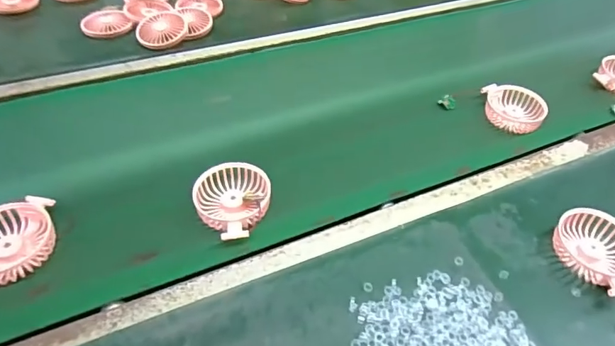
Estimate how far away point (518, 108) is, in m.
0.706
